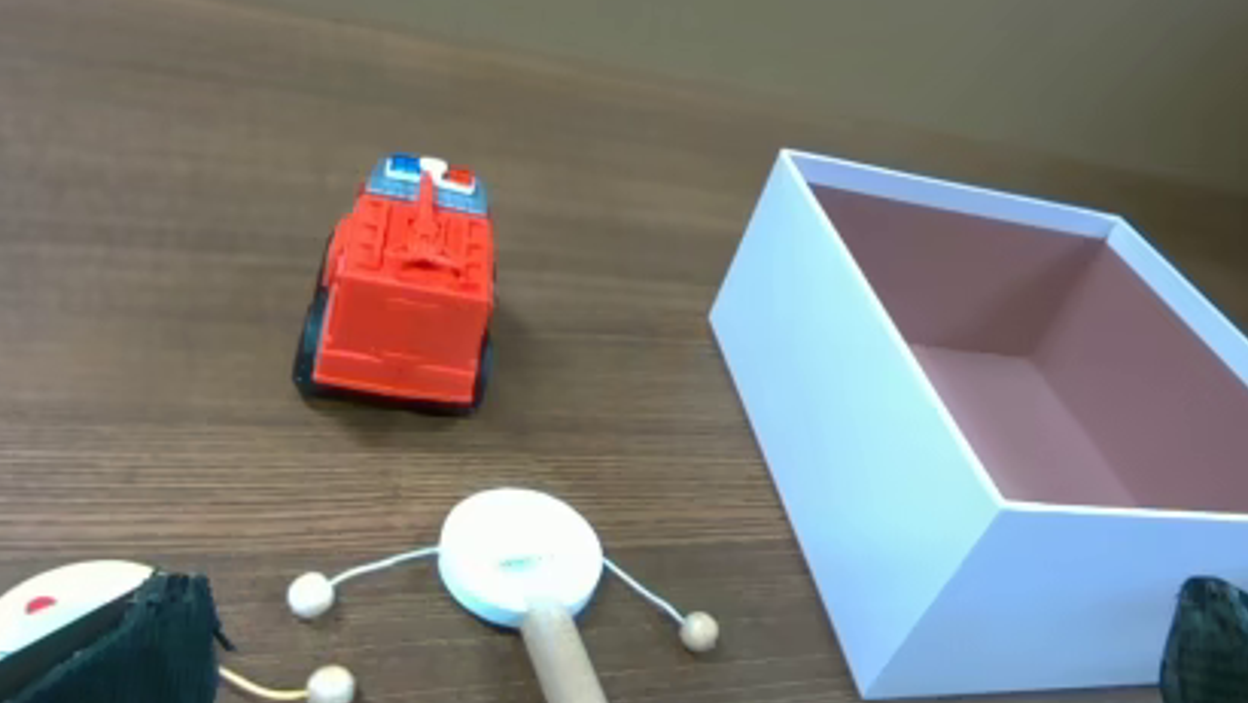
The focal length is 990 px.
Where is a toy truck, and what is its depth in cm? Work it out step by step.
Pixel: (394, 348)
Opposite edges: (387, 401), (417, 159)
Size in pixels = √((417 - 387)² + (401 - 159)²) = 244 px
Real size ≈ 8.3 cm
Distance from the camera = focal length · real size / size in pixels = 990 · 8.3 / 244 = 33.7 cm
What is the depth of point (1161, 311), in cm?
44.5
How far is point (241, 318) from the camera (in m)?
0.36
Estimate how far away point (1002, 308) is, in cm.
49.3
